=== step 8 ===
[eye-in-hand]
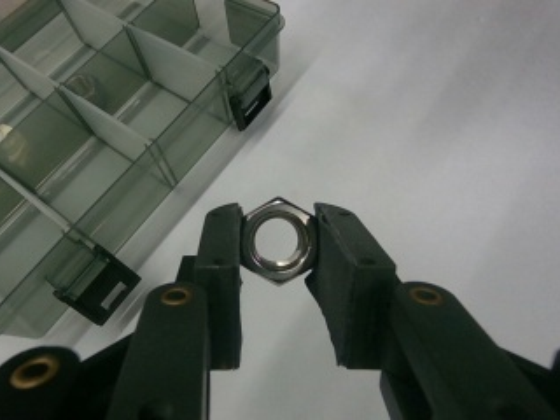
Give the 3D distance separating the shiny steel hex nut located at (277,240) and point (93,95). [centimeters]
12.4
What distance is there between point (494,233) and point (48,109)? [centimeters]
21.9
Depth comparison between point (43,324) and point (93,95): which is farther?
point (93,95)
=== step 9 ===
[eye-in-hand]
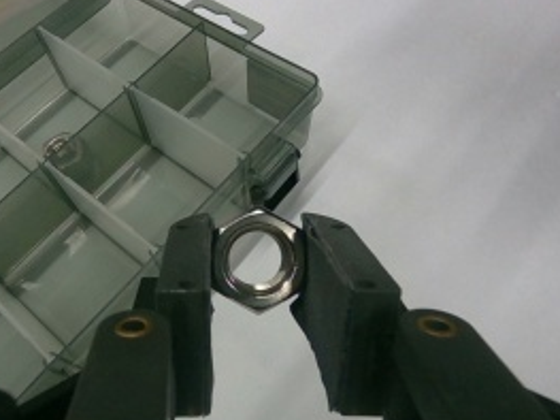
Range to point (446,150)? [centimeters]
22.9
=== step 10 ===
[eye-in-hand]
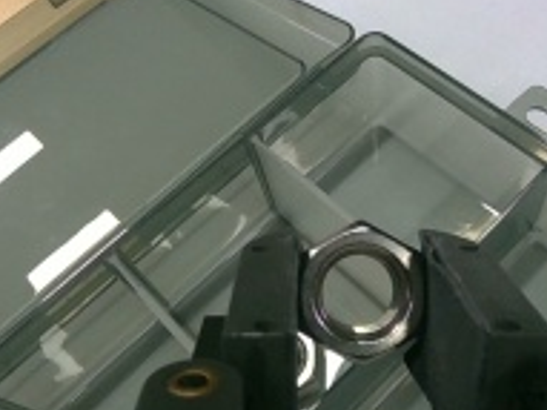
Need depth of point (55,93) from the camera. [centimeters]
24.2
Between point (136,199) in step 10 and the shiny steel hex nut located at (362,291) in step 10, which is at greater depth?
point (136,199) in step 10
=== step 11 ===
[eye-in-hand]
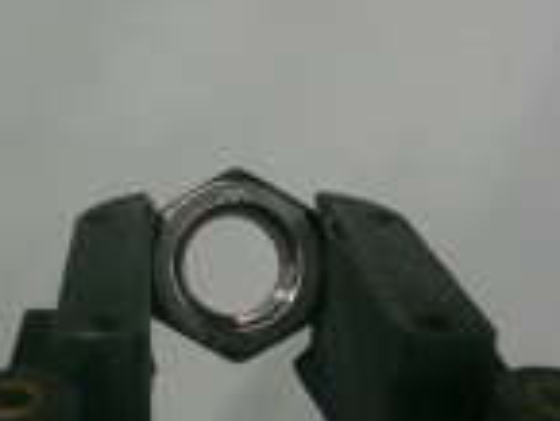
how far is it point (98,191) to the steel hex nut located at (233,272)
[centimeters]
3.3
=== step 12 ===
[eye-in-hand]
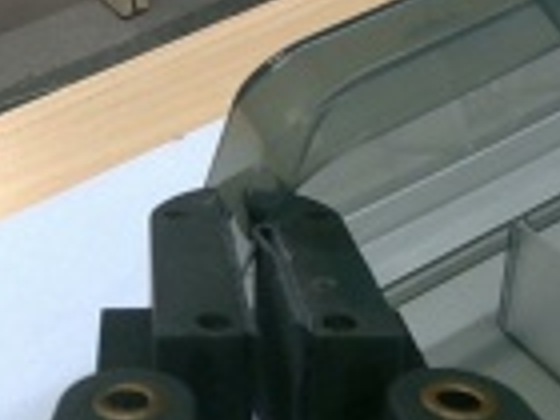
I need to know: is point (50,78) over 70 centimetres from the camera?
Yes
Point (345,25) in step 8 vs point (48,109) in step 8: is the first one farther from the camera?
Yes
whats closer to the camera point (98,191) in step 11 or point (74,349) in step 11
point (74,349) in step 11
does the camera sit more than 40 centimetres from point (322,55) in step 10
No
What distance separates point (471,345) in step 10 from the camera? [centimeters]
7.4
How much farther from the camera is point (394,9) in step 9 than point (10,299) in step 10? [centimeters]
7.2
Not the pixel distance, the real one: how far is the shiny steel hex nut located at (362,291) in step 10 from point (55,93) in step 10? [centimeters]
14.1
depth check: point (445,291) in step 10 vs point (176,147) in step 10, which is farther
point (176,147) in step 10
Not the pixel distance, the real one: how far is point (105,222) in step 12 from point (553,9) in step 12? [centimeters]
20.6
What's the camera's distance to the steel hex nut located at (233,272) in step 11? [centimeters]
16.9
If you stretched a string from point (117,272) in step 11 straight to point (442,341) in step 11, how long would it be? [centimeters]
3.1
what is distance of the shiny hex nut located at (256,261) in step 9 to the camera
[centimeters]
20.0
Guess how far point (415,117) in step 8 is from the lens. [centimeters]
21.1
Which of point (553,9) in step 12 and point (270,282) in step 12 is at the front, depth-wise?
point (270,282) in step 12
